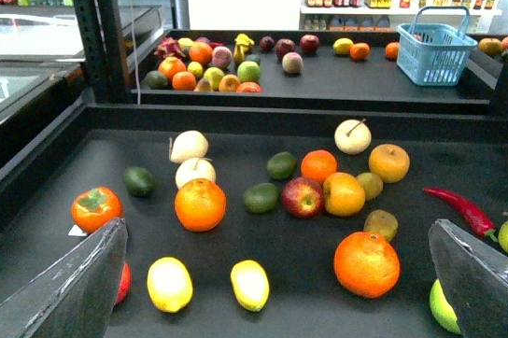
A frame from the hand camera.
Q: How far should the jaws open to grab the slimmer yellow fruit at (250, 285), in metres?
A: 0.056 metres.
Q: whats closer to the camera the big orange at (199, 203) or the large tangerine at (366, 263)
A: The large tangerine.
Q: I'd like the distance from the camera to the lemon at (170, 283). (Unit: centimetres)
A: 54.9 centimetres.
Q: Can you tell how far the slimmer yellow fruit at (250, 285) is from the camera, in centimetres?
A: 56.2 centimetres.
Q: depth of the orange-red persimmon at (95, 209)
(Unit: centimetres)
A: 67.7 centimetres.
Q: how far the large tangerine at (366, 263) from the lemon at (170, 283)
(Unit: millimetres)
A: 293 millimetres.
